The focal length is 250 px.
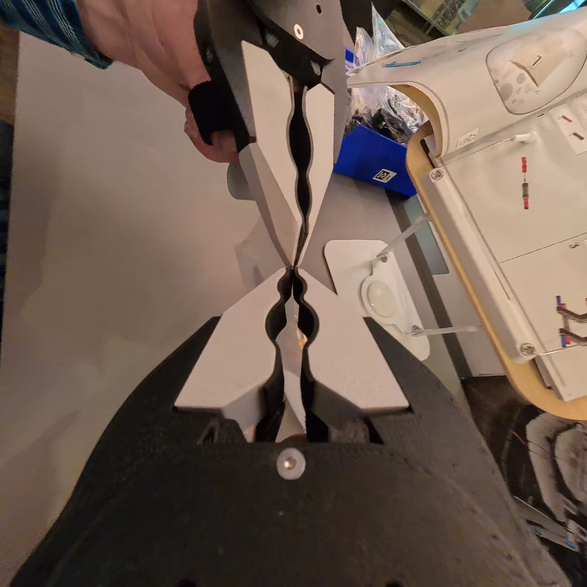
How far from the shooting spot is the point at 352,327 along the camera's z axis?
90 millimetres

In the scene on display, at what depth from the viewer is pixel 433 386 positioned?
70 millimetres

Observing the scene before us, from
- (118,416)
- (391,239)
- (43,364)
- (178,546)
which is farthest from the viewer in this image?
(391,239)

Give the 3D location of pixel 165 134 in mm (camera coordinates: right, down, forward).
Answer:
(-172, -214, 331)

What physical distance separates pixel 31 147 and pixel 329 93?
0.31m

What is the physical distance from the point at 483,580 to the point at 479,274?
0.26 m

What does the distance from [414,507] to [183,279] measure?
0.918ft

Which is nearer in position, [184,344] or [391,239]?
[184,344]

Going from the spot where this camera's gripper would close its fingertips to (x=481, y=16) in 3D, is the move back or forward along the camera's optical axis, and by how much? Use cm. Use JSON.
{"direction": "forward", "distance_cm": 209.5}

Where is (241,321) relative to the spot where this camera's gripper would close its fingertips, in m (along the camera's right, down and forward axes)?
(-0.020, 0.025, -0.061)

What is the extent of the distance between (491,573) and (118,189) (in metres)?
0.37

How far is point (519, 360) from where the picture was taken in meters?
0.23

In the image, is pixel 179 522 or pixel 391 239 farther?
pixel 391 239

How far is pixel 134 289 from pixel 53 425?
0.12 metres

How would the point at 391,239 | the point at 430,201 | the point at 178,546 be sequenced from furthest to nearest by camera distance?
1. the point at 391,239
2. the point at 430,201
3. the point at 178,546

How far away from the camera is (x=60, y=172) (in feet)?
0.84

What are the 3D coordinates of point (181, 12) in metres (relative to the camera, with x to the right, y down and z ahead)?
(-0.055, -0.138, 0.121)

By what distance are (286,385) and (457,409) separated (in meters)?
0.24

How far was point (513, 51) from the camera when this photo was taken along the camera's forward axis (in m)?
0.23

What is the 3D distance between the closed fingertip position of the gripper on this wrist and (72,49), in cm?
23.7

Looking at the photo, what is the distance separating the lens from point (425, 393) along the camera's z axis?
0.07 m

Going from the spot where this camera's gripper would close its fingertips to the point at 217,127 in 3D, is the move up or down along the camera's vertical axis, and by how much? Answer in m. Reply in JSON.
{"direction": "up", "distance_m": 0.071}

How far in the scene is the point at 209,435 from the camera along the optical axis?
5.9 centimetres

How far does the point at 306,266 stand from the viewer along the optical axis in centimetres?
36.9

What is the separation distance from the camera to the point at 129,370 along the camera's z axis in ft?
0.74

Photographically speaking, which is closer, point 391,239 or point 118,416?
point 118,416

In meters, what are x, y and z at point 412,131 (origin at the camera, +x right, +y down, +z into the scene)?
(0.203, -0.275, 0.419)
